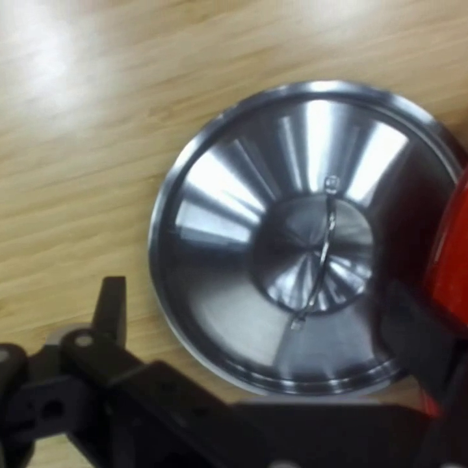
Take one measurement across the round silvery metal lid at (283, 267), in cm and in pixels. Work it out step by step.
Actual size ≈ 12.1 cm
Endpoints: (247, 389), (340, 81)
Apparent size = sqrt((340 - 247)^2 + (389 - 81)^2) = 322 px
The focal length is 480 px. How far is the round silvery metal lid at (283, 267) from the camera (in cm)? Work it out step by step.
Distance from the camera = focal length * actual size / apparent size = 480 * 12.1 / 322 = 18.0 cm
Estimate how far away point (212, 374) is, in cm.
20.0
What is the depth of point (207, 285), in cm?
18.5
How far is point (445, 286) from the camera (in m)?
0.17
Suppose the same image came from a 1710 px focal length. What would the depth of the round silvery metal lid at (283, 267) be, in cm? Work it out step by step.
Distance from the camera = focal length * actual size / apparent size = 1710 * 12.1 / 322 = 64.3 cm
